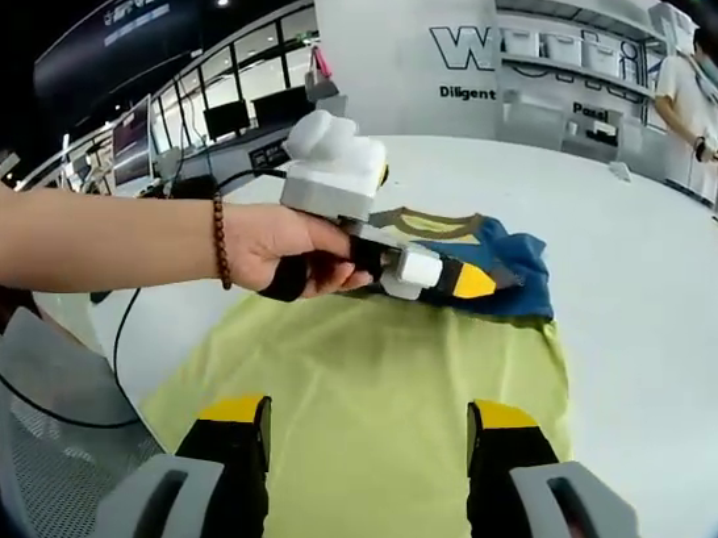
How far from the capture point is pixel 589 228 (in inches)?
13.82

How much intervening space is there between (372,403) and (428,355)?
0.208 ft

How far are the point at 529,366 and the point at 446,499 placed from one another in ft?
0.424

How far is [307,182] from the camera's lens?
175 mm

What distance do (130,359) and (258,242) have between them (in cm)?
27.8

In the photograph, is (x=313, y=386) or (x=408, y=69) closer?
(x=313, y=386)

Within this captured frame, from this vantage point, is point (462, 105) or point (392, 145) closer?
point (392, 145)

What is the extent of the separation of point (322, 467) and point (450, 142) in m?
1.013

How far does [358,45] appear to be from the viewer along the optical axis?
2.101 meters

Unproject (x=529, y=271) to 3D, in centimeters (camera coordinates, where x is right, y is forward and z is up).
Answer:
(19.2, 27.3, -0.2)

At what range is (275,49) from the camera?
2.924 metres

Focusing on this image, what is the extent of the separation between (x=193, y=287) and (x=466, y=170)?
620 millimetres

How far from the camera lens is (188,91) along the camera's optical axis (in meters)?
3.848

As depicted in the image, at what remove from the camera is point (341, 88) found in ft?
8.023

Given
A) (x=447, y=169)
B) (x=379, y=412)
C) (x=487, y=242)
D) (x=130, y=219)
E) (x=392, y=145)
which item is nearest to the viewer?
(x=130, y=219)

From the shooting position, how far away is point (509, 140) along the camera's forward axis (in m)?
1.596

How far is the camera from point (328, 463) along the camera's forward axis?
0.160 metres

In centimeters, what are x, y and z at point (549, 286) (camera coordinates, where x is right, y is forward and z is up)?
(21.8, 26.5, -1.8)

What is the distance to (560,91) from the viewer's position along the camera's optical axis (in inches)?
63.33

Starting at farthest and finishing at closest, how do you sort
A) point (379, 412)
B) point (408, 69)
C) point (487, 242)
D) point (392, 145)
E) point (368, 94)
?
1. point (368, 94)
2. point (408, 69)
3. point (392, 145)
4. point (487, 242)
5. point (379, 412)

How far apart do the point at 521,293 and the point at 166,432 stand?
37.5 cm

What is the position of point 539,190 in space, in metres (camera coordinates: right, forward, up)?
(0.385, 0.487, 0.171)

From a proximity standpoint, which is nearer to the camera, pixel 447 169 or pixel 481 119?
pixel 447 169
